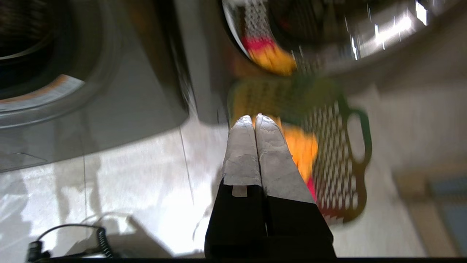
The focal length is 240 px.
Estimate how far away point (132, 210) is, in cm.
74.6
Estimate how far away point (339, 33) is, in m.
0.493
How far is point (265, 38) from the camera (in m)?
0.443
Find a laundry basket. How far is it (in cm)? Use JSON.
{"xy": [304, 99], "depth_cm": 70.2}
